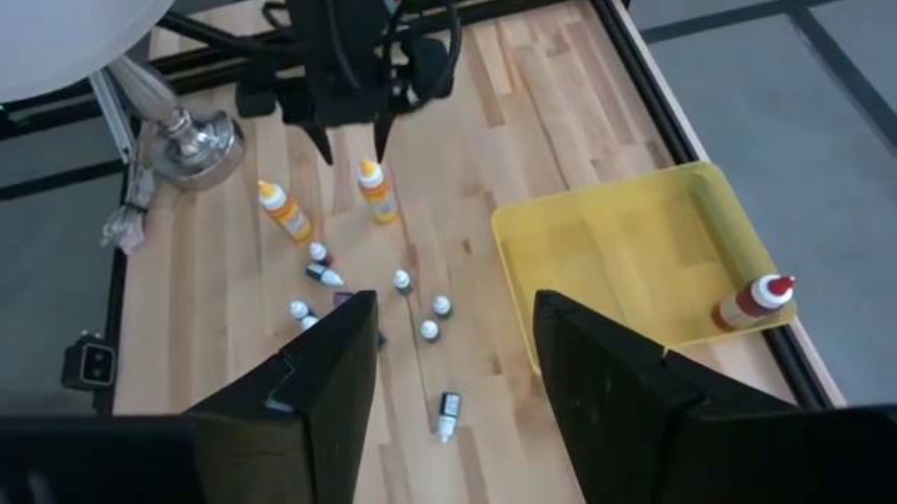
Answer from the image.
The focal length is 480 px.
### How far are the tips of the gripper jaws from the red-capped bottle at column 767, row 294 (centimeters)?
43.7 cm from the fingertips.

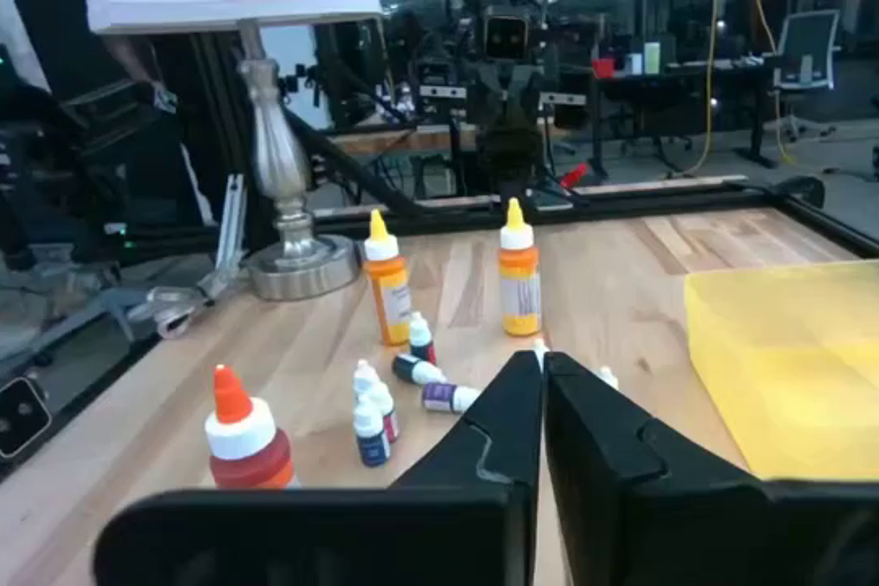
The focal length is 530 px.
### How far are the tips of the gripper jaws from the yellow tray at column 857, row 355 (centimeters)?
39.7 cm from the fingertips.

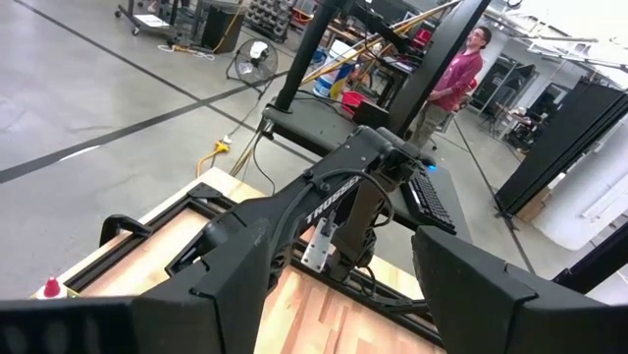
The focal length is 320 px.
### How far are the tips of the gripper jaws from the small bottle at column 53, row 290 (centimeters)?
42.4 cm from the fingertips.

